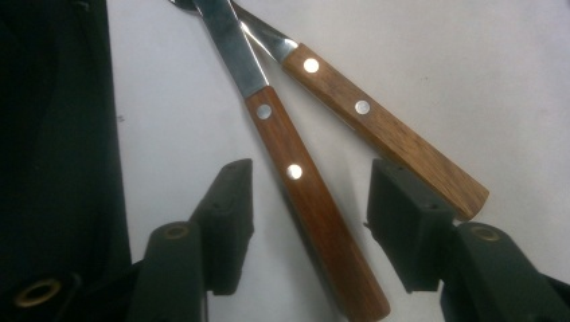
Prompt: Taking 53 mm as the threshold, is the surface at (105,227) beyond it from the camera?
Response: Yes

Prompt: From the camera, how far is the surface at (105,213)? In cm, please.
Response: 12.0

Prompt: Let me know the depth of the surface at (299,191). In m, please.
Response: 0.112

